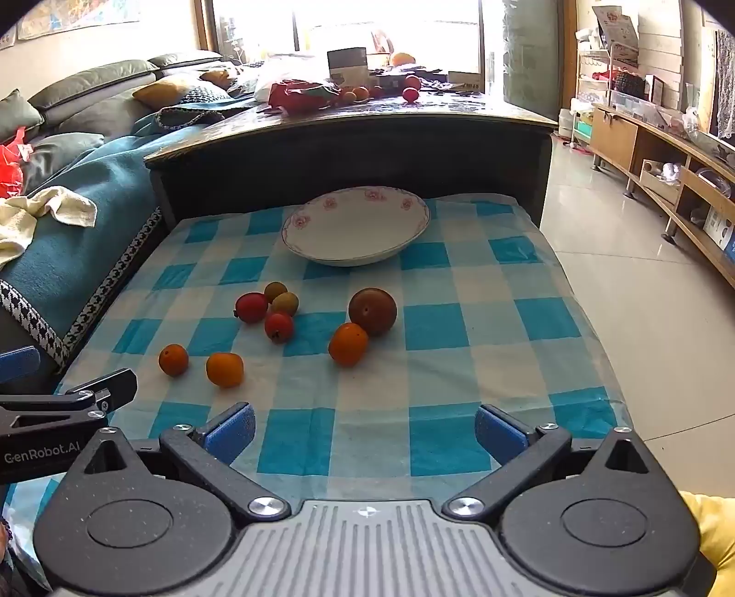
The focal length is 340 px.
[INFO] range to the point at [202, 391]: 27.7 centimetres
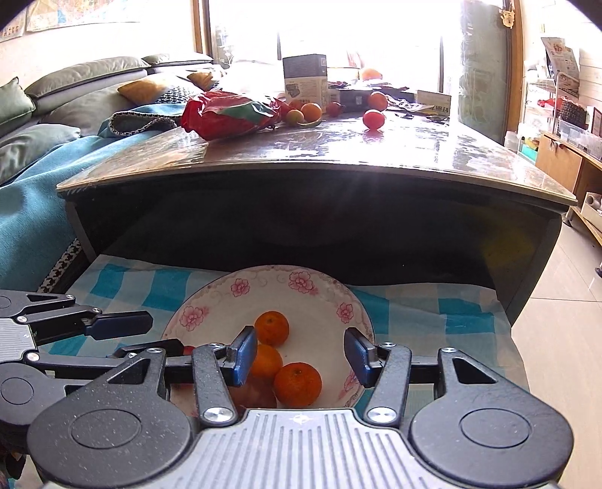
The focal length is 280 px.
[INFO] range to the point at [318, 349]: 22.8 centimetres
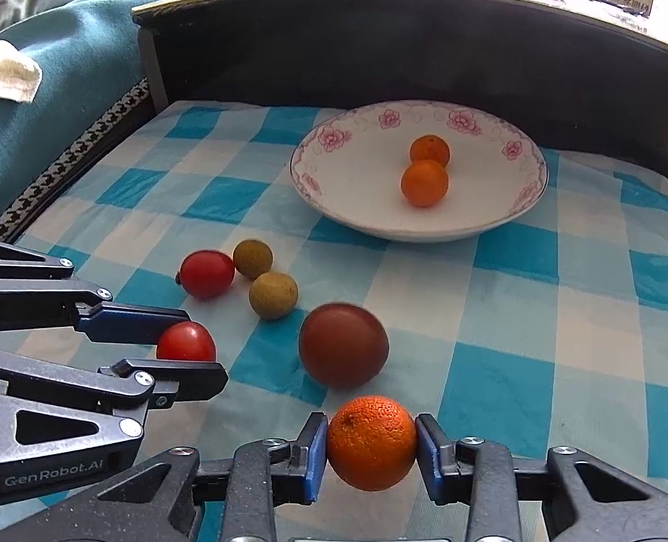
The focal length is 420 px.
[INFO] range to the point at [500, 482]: 7.0 centimetres
